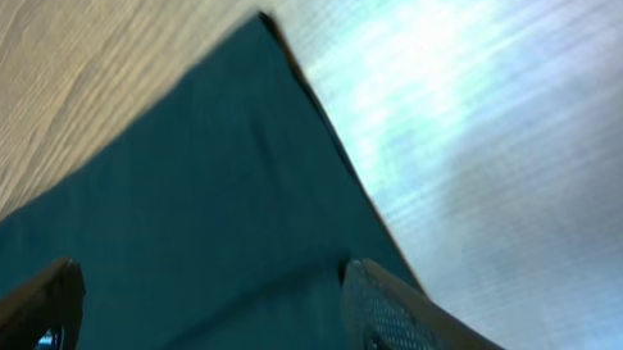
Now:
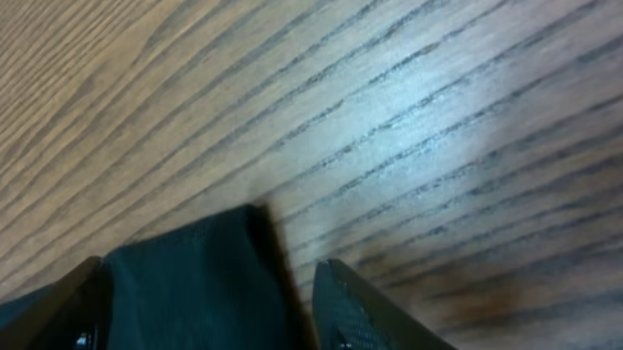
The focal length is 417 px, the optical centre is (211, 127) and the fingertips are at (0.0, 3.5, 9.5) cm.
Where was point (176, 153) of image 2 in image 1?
[217, 5]
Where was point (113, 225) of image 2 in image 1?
[183, 63]
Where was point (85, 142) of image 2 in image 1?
[158, 19]
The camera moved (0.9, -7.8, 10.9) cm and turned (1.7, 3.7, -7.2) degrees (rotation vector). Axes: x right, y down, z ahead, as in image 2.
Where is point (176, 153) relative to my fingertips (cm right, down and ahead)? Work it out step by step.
In image 1: (217, 5)
Lens distortion: small
Corrected for the turn = (217, 5) rotated by (-1.7, -3.7, 7.2) degrees = (205, 18)
Disparity in y = 18 − 153 = -135 px
Pixels from centre = 18 − 127 = -109 px
Depth = (focal length × move down − pixels from centre × move ahead) / disparity = (417 × (-7.8) − (-109) × 10.9) / (-135) = (-3252.6 − (-1188.1)) / (-135) = -2064.5 / (-135) = 15.3 cm
Right of the camera = (x − centre x) × depth / focal length = (176 − 211) × 15.3 / 417 = -1.3 cm
Down from the camera = (y − centre y) × depth / focal length = (153 − 127) × 15.3 / 417 = 1.0 cm
From the fingertips = (right, down, depth) − fingertips = (-1.3, 1.0, 15.3) − (0.0, 3.5, 9.5) = (-1.3, -2.5, 5.8) cm
Would closing now pinch that exact spot? no
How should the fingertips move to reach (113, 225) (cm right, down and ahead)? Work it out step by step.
In image 1: (183, 63)
Lens distortion: small
Corrected for the turn = (183, 63) rotated by (-1.7, -3.7, 7.2) degrees = (164, 71)
Disparity in y = 71 − 225 = -154 px
Pixels from centre = 71 − 127 = -56 px
Depth = (focal length × move down − pixels from centre × move ahead) / disparity = (417 × (-7.8) − (-56) × 10.9) / (-154) = (-3252.6 − (-610.4)) / (-154) = -2642.2 / (-154) = 17.2 cm
Right of the camera = (x − centre x) × depth / focal length = (113 − 211) × 17.2 / 417 = -4.0 cm
Down from the camera = (y − centre y) × depth / focal length = (225 − 127) × 17.2 / 417 = 4.0 cm
From the fingertips = (right, down, depth) − fingertips = (-4.0, 4.0, 17.2) − (0.0, 3.5, 9.5) = (-4.0, 0.5, 7.7) cm
Would closing now pinch that exact spot? no
